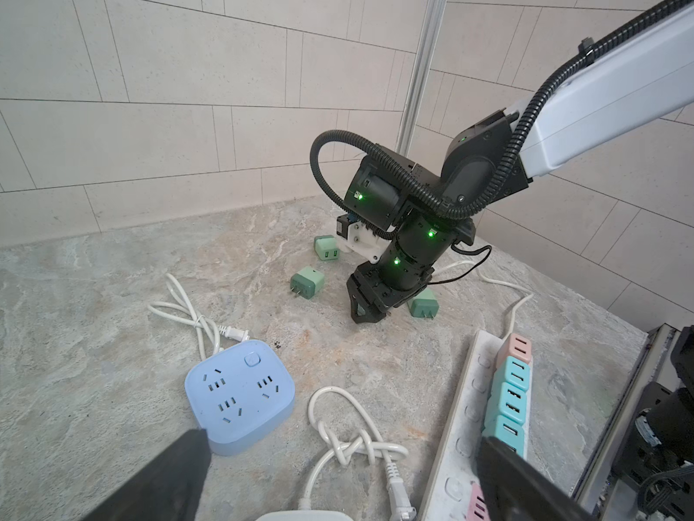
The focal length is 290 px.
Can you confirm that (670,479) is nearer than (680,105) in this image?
No

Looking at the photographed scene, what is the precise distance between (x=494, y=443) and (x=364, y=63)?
82.8 cm

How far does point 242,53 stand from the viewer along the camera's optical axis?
0.58 m

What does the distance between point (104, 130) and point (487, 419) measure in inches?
27.32

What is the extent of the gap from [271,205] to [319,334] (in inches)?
15.63

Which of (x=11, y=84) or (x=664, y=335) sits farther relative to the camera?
(x=664, y=335)

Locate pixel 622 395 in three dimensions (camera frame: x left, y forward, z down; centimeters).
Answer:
(-39.9, 41.6, 18.3)

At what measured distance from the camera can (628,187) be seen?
57.7cm

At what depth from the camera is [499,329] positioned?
0.49 meters

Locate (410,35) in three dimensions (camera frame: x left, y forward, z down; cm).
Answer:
(-16.3, 78.7, -54.0)

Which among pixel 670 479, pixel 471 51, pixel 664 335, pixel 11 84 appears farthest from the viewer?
pixel 471 51

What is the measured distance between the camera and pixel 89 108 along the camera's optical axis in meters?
0.48

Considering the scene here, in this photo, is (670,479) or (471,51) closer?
(670,479)

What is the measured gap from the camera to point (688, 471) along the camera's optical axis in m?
0.31

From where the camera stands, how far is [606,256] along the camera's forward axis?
619mm

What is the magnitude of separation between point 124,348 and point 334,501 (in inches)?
11.83

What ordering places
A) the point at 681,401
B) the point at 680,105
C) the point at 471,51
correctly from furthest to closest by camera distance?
the point at 471,51 → the point at 681,401 → the point at 680,105

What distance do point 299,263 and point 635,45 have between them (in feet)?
1.52

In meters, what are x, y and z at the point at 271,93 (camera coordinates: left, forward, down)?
(0.165, 0.644, -0.333)

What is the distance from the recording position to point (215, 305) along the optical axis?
0.43 metres

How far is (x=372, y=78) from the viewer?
30.70 inches

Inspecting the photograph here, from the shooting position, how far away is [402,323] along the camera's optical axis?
18.22 inches

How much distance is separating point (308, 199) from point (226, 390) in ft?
1.79
